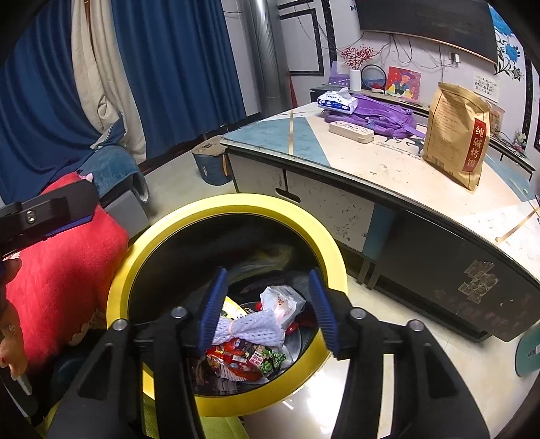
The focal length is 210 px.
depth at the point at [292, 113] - 88.6cm.
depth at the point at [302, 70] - 178.1cm.
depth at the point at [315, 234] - 22.1cm.
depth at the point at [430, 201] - 34.3cm.
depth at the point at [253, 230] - 29.7cm.
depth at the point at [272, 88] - 185.4cm.
